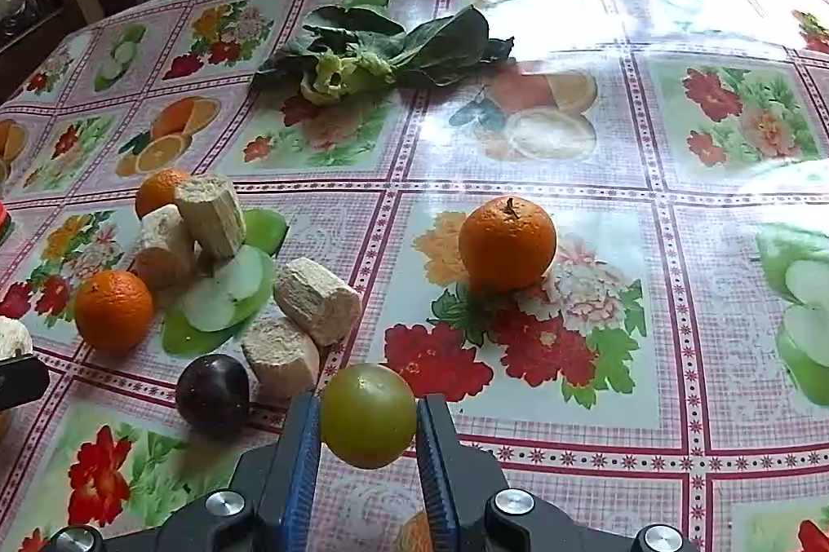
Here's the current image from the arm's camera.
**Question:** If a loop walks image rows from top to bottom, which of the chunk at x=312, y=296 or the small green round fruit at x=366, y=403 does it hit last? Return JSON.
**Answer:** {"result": "the small green round fruit"}

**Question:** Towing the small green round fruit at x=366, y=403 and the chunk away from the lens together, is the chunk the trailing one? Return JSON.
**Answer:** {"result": "no"}

